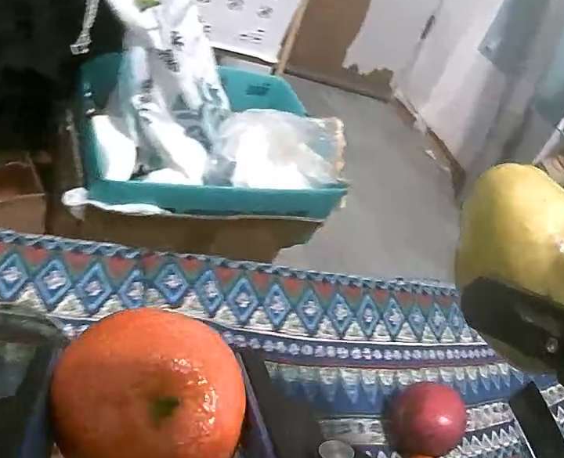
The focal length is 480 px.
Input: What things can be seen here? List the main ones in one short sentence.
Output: There is an orange fruit, a yellow fruit, a small reddish round object, a patterned cloth, and a teal crate holding plastic bags.
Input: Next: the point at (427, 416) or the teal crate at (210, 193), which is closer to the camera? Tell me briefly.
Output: Looks like the point at (427, 416).
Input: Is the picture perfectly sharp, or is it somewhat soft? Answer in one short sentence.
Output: The picture is somewhat soft, with little fine detail in the background.
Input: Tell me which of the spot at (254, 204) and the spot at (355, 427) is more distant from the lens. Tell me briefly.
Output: The spot at (254, 204) is the more distant one.
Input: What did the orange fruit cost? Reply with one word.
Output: Unknown
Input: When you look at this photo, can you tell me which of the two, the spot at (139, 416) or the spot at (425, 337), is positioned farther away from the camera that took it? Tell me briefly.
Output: The spot at (425, 337) is more distant.
